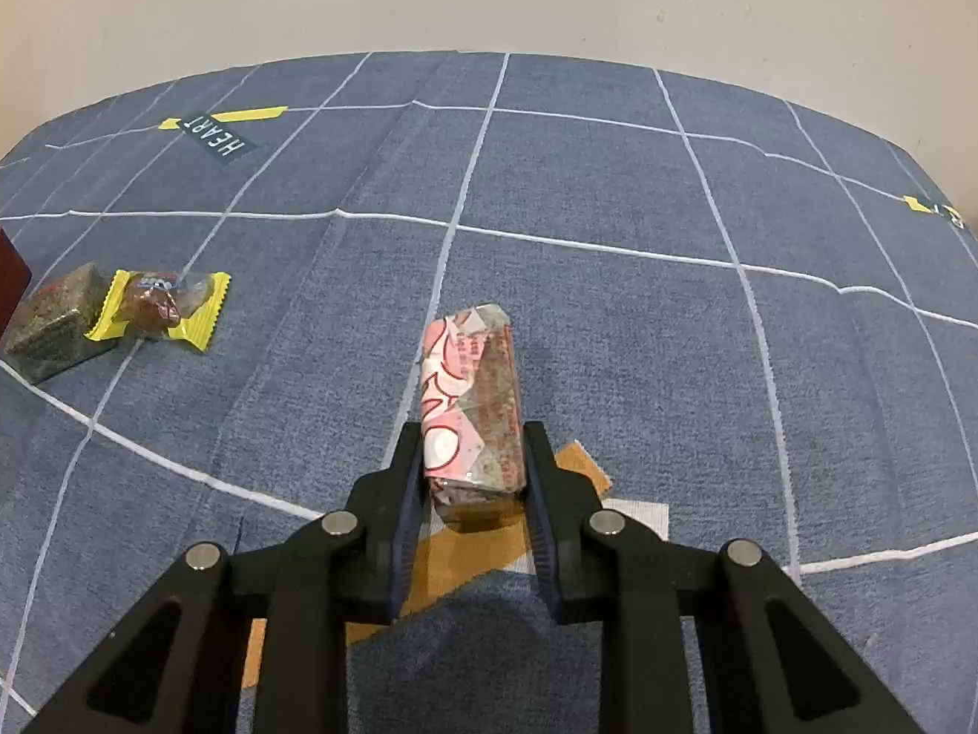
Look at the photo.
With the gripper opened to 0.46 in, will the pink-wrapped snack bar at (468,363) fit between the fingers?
no

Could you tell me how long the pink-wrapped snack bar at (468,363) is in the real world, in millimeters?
56

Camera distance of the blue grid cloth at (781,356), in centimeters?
14.2

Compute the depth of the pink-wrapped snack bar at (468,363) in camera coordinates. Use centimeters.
11.2

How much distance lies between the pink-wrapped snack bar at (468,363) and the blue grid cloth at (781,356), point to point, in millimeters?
121

